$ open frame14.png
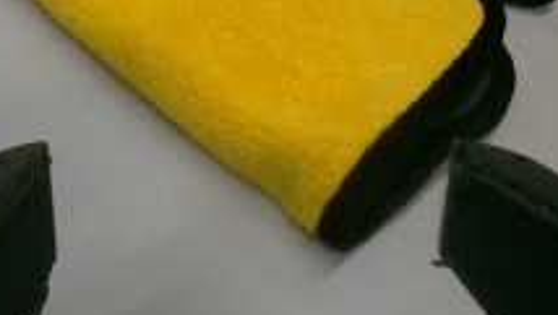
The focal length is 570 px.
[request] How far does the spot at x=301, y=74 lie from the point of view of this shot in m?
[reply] 0.195 meters
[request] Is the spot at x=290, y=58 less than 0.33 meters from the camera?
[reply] yes
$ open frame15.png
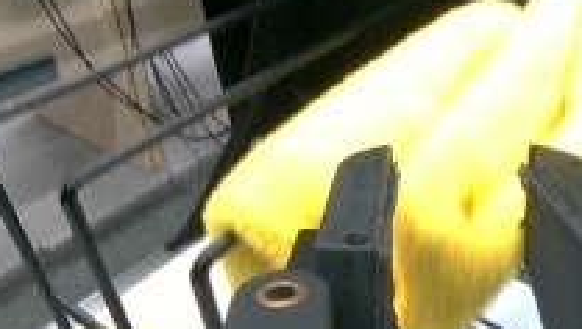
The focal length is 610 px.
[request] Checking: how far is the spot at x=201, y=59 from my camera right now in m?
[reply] 1.833 meters
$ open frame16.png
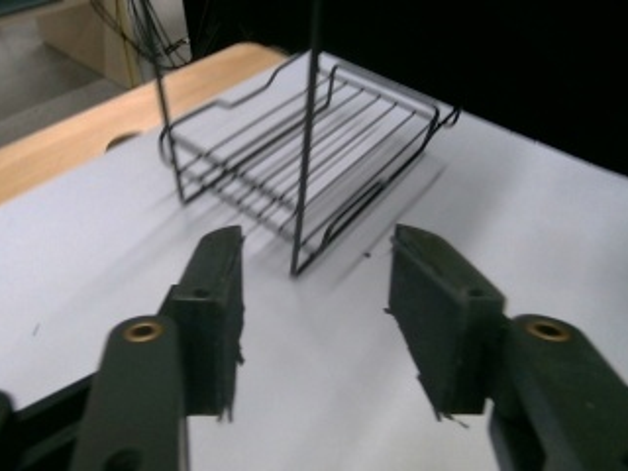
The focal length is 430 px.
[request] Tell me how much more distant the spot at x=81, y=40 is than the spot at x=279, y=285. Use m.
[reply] 1.235 meters
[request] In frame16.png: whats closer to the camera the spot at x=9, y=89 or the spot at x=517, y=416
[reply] the spot at x=517, y=416
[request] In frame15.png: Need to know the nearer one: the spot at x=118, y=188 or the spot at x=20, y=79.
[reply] the spot at x=20, y=79
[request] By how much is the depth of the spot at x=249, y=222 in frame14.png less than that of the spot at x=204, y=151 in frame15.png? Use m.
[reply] 1.617 meters
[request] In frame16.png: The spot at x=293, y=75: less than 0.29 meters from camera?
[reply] no
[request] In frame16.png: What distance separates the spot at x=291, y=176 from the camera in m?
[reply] 0.356 meters
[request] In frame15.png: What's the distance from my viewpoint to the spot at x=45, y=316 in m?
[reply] 1.345 meters
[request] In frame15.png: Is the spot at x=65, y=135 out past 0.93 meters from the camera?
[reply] yes
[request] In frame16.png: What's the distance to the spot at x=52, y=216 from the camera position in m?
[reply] 0.292 meters
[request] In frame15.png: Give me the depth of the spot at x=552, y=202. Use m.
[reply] 0.085 meters
